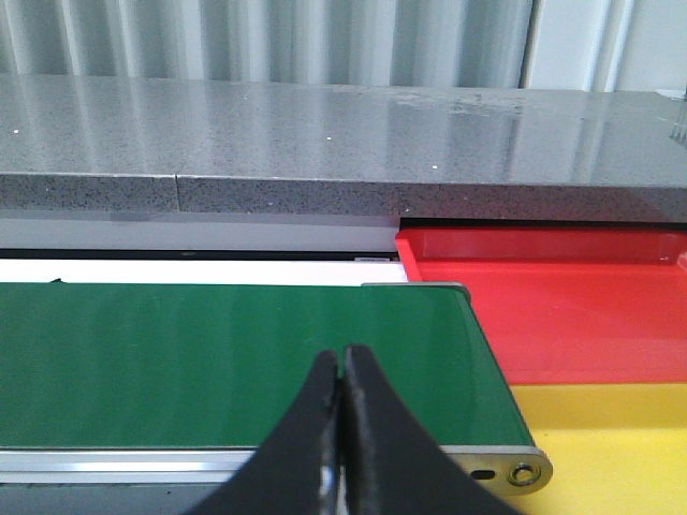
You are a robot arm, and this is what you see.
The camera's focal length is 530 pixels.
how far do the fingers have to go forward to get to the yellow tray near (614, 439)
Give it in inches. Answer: Roughly 7.1 inches ahead of the tips.
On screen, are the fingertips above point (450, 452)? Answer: Yes.
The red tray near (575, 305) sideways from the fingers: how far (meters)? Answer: 0.211 meters right or so.
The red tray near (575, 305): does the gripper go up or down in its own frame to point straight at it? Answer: It's down in the gripper's frame.
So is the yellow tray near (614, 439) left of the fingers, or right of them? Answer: Right, that's it.
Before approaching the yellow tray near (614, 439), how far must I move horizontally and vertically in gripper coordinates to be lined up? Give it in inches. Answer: Move 6.7 inches right and 6.5 inches down.
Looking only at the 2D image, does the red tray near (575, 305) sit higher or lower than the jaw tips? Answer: In the 2D image, the red tray near (575, 305) appears higher than the jaw tips.
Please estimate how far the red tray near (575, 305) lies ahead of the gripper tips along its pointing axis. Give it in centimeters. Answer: The red tray near (575, 305): 34.2 centimeters.
